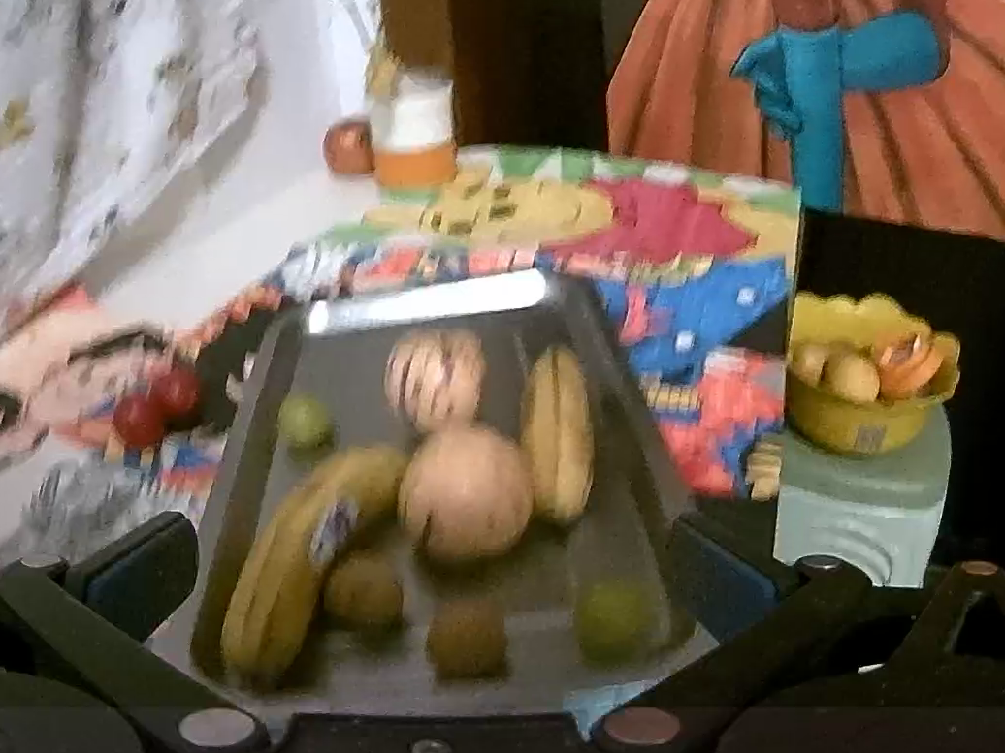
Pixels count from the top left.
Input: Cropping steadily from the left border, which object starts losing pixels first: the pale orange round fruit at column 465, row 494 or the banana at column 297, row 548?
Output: The banana.
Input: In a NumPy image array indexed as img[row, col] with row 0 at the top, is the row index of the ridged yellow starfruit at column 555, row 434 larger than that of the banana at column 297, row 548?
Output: No.
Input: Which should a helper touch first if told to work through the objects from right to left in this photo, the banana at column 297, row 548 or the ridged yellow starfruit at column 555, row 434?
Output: The ridged yellow starfruit.
